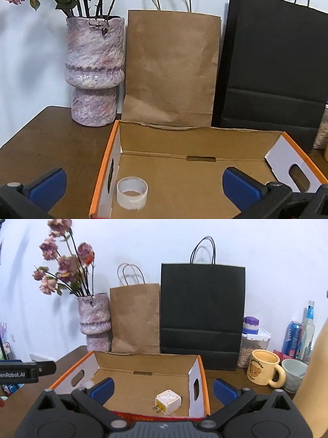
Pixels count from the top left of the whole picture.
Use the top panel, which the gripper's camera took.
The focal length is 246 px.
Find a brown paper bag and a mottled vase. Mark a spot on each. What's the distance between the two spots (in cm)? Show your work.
Brown paper bag: pixel (173, 67), depth ≈ 51.7 cm
Mottled vase: pixel (96, 72), depth ≈ 48.5 cm
Difference in the image plane ≈ 15.9 cm
Depth difference = 51.7 − 48.5 = 3.2 cm
Straight-line distance = √(difference in the image plane² + depth difference²) = √(15.9² + 3.2²) = 16.2 cm
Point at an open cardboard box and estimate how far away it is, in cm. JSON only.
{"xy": [212, 134], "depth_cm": 43.6}
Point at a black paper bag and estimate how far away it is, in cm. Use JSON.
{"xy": [278, 64], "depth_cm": 44.2}
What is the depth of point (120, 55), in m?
0.511
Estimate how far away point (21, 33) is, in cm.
59.7
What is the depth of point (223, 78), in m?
0.500
